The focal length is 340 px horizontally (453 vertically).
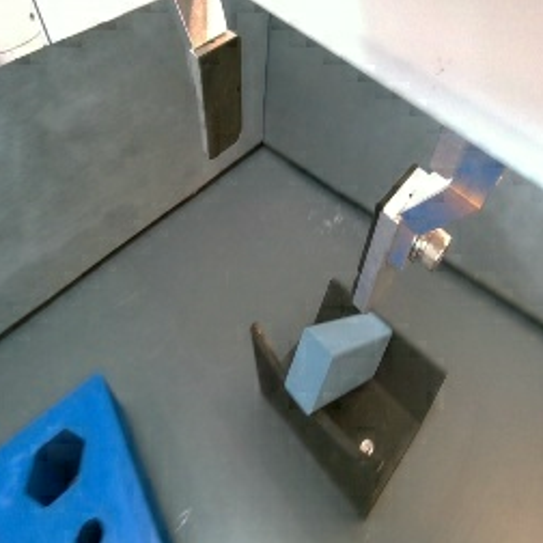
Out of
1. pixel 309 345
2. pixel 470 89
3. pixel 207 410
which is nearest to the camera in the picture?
pixel 470 89

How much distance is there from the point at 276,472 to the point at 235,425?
0.049m

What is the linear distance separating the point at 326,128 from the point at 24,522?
453 mm

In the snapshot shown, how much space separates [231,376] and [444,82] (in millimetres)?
296

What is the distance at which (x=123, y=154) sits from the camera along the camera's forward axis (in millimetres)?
449

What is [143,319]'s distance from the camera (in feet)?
1.246

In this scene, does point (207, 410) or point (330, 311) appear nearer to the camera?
point (207, 410)

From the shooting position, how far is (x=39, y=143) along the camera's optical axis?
405 mm

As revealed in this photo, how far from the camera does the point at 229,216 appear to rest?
46.7cm

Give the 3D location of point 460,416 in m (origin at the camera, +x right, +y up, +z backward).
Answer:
(0.163, -0.094, -0.291)

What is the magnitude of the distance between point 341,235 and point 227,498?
26.3cm

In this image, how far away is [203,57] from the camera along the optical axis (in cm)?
14.2

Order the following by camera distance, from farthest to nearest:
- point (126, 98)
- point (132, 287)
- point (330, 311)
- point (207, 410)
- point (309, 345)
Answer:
1. point (126, 98)
2. point (132, 287)
3. point (330, 311)
4. point (207, 410)
5. point (309, 345)

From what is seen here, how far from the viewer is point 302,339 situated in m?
0.236

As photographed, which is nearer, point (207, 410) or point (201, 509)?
point (201, 509)

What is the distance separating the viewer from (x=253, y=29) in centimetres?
54.8

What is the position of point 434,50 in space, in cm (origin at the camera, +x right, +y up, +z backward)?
(3.2, 3.2, -6.6)

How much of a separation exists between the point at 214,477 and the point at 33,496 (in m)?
0.132

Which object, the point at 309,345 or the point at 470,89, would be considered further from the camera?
the point at 309,345

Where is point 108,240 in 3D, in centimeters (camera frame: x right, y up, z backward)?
(-21.3, 3.1, -43.7)

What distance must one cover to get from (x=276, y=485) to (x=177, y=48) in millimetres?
456

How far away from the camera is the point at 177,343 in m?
0.359

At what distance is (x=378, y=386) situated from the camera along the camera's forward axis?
1.002 feet
